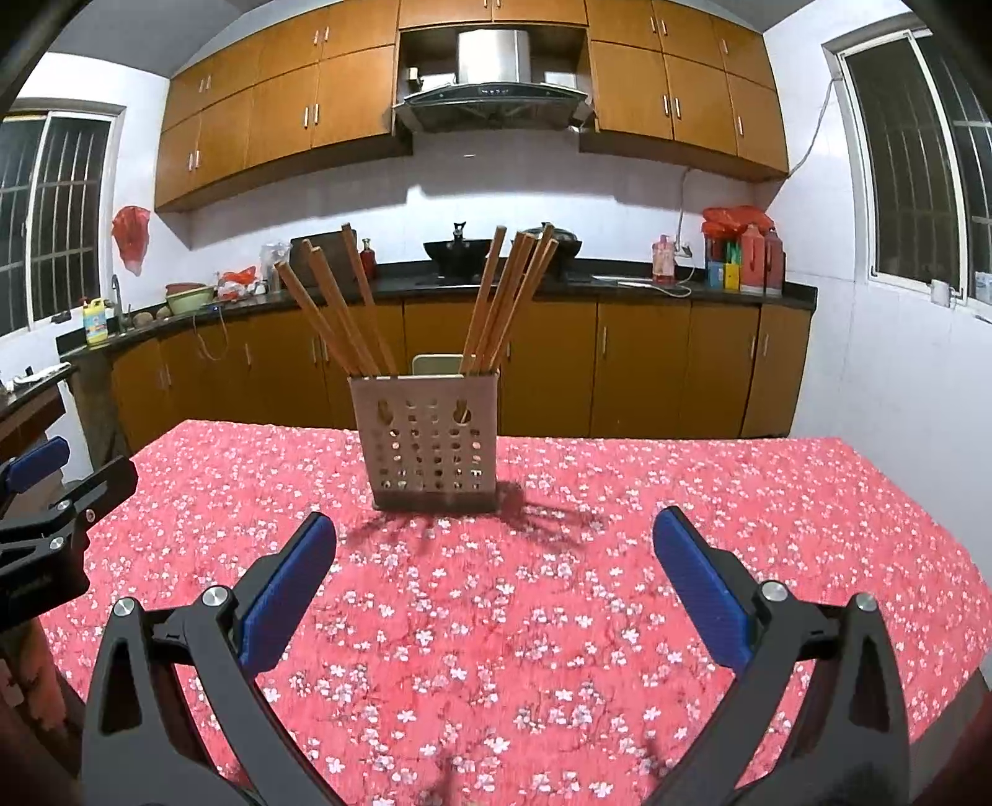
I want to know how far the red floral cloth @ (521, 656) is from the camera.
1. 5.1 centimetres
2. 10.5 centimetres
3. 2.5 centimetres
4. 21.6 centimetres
4.
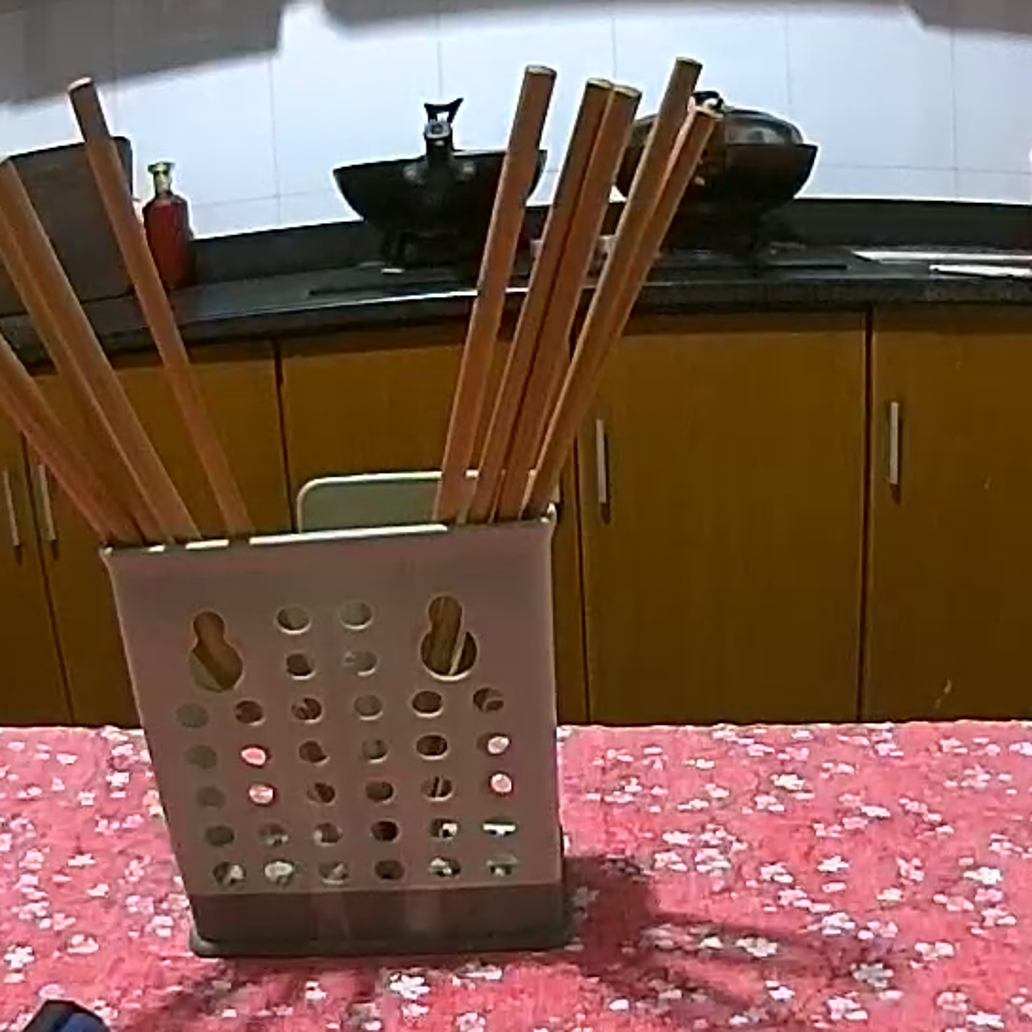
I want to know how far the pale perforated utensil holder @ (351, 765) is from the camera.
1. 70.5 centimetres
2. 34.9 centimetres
2.
